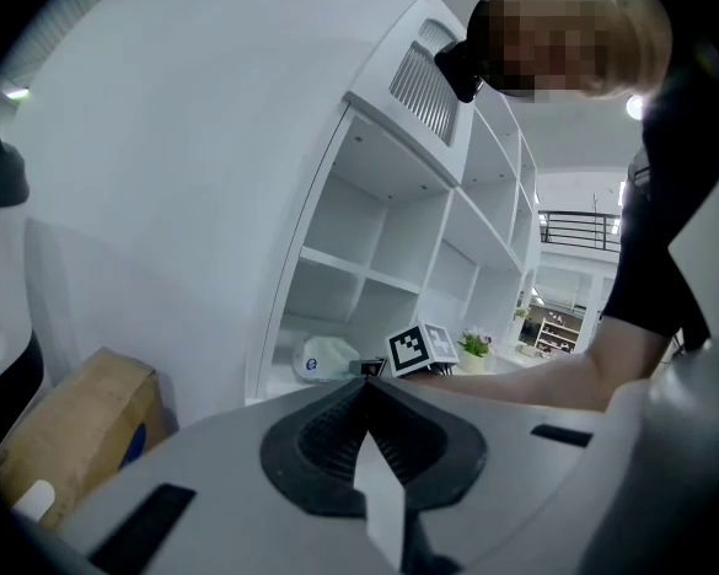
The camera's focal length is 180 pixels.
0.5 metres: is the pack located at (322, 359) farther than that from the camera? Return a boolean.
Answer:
False
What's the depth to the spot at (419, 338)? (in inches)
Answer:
Approximately 9.7 inches.
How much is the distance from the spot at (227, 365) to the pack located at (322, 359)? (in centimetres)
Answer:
Approximately 16.5 centimetres.
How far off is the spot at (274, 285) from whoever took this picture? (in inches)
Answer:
Approximately 9.4 inches.
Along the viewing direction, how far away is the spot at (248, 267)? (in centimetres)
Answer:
Approximately 22.4 centimetres.
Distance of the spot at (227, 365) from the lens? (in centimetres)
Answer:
Approximately 24.5 centimetres.
